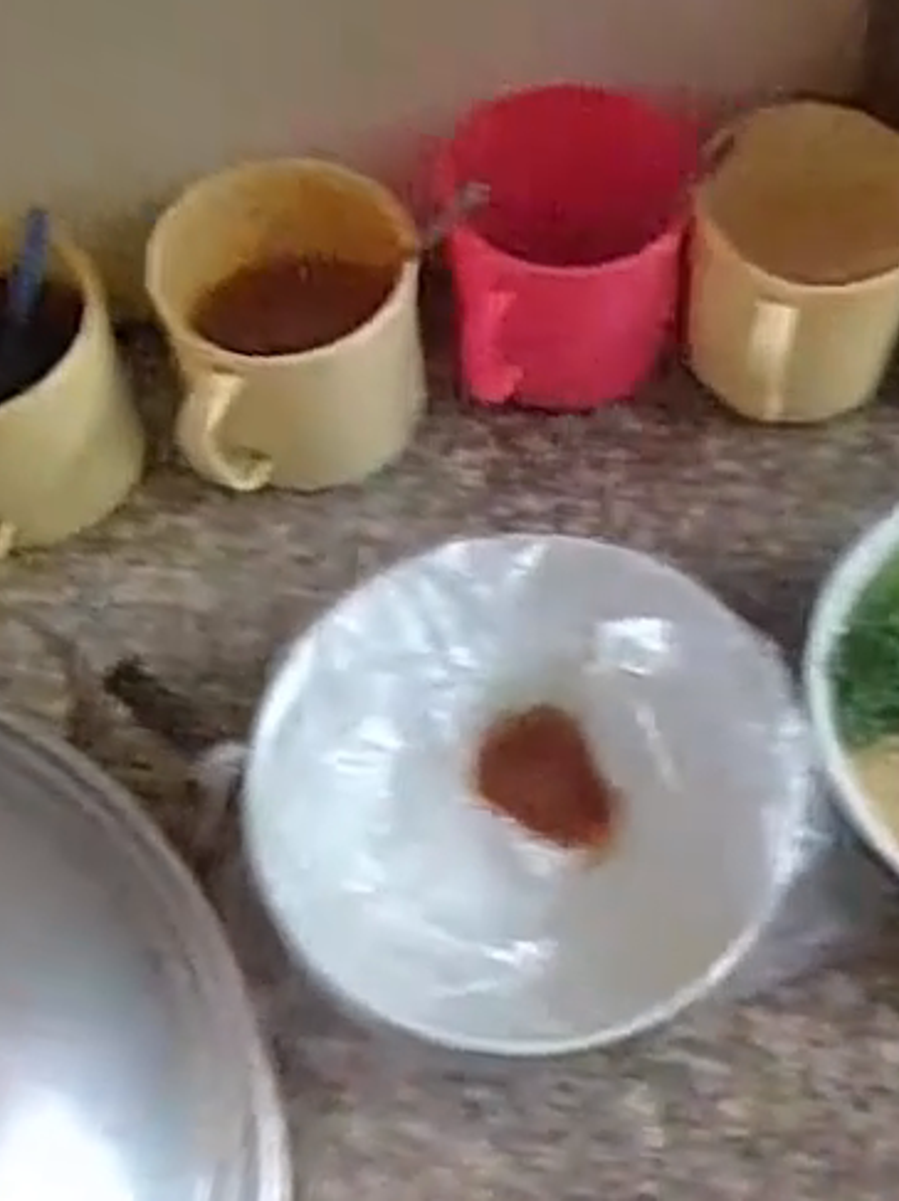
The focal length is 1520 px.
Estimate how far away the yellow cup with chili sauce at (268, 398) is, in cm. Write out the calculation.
Edges: (284, 158), (284, 489)
Actual size ≈ 13.3 cm
Apparent size = 489 − 158 = 331 px
Depth = focal length × actual size ÷ apparent size = 1520 × 13.3 ÷ 331 = 61.1 cm
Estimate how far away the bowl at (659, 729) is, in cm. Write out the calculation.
Edges: (238, 798), (814, 798)
Actual size ≈ 20.3 cm
Apparent size = 814 − 238 = 576 px
Depth = focal length × actual size ÷ apparent size = 1520 × 20.3 ÷ 576 = 53.6 cm
